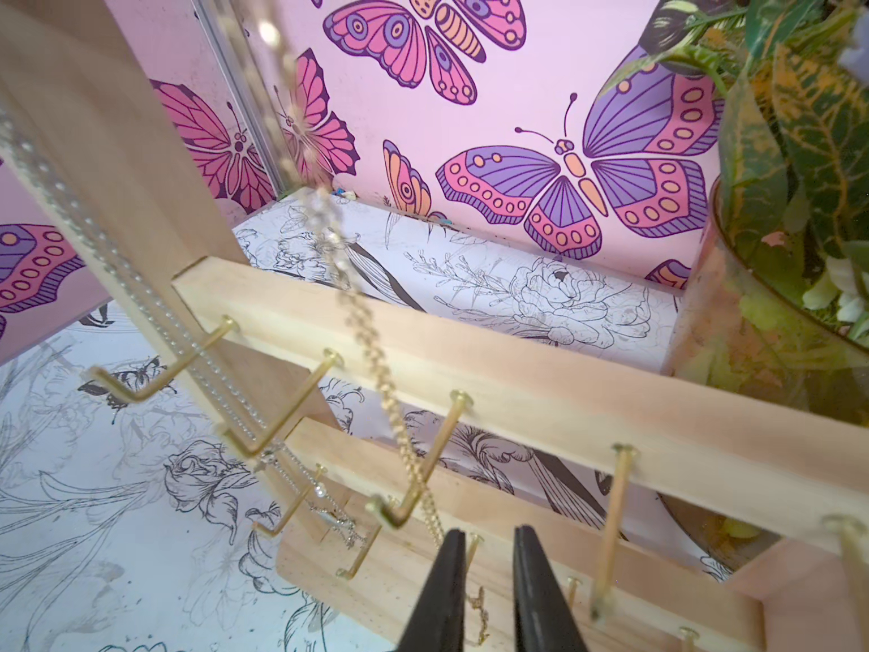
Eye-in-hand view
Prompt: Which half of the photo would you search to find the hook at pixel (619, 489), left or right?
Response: right

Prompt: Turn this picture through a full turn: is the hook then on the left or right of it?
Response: right

